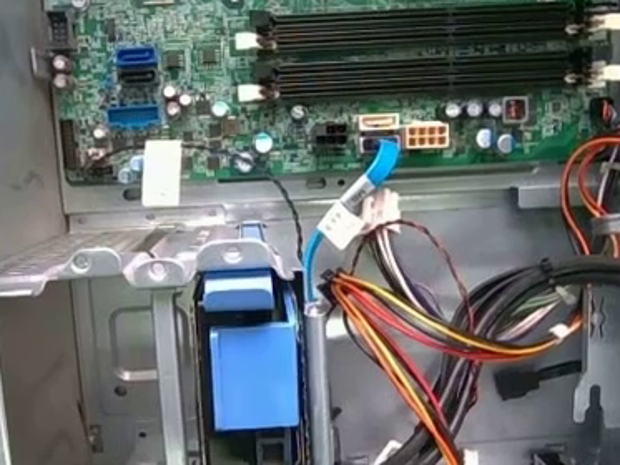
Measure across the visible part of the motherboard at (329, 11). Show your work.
Physical size ≈ 23.6 cm
Edges: (49, 21), (610, 1)
Apparent size = √((610 − 49)² + (21 − 1)²) = 561 px
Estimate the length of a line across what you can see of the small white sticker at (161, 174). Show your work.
Physical size ≈ 2.5 cm
Edges: (161, 140), (161, 206)
Apparent size = 206 − 140 = 66 px
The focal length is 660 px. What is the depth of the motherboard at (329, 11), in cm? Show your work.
Distance = focal length × physical size ÷ apparent size = 660 × 23.6 ÷ 561 = 27.8 cm
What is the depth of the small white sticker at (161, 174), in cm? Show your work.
Distance = focal length × physical size ÷ apparent size = 660 × 2.5 ÷ 66 = 25.0 cm
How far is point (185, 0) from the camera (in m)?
0.282
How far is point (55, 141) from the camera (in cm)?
29.3
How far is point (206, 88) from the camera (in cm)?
28.7
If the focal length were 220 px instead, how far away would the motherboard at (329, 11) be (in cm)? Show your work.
Distance = focal length × physical size ÷ apparent size = 220 × 23.6 ÷ 561 = 9.3 cm
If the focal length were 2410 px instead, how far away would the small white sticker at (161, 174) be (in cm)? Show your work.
Distance = focal length × physical size ÷ apparent size = 2410 × 2.5 ÷ 66 = 91.3 cm
